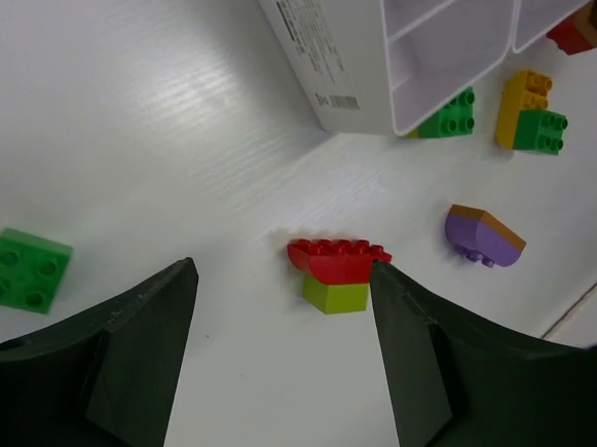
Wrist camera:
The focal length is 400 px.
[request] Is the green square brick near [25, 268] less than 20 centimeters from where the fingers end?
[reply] yes
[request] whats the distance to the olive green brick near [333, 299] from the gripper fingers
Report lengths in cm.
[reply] My estimate: 11.4 centimeters.
